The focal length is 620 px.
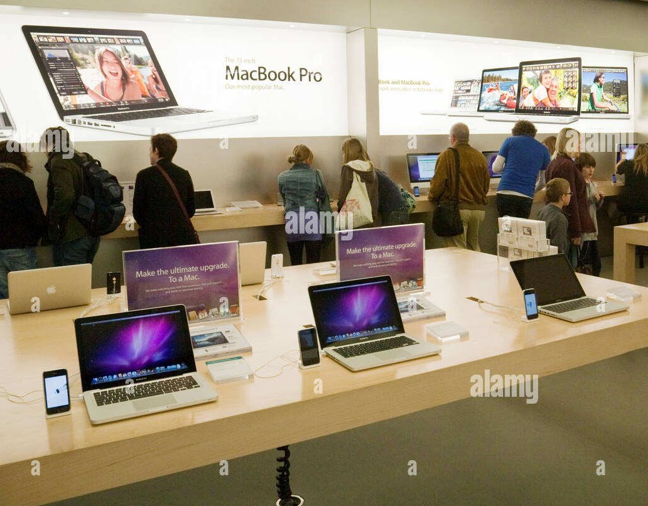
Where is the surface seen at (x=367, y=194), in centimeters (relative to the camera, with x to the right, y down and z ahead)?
(38, -51, 552)

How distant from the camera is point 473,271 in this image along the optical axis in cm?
352

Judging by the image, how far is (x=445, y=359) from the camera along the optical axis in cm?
217

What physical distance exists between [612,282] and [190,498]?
2288 mm

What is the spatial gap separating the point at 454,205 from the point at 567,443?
302cm

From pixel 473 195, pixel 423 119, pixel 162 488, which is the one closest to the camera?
pixel 162 488

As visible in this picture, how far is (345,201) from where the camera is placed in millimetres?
5482

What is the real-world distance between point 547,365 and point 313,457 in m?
1.28

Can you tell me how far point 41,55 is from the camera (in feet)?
16.1

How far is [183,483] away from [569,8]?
23.1 feet

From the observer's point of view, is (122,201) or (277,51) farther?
(277,51)

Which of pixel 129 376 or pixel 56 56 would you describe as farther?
pixel 56 56

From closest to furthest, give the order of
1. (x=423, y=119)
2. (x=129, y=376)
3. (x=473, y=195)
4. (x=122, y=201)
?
(x=129, y=376) < (x=122, y=201) < (x=473, y=195) < (x=423, y=119)

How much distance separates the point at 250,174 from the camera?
235 inches

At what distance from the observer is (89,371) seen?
74.4 inches

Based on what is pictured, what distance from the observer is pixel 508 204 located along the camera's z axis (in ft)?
19.6

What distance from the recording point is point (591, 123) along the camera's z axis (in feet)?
27.4

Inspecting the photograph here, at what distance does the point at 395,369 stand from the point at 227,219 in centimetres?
341

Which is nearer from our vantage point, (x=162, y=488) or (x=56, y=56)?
(x=162, y=488)

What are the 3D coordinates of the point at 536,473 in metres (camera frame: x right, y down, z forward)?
(0.96, 1.00, 2.83)

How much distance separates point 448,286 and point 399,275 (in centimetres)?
38

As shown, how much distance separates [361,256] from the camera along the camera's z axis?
2861 mm

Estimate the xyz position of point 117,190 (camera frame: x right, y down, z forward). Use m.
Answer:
(-1.50, -0.46, 4.53)
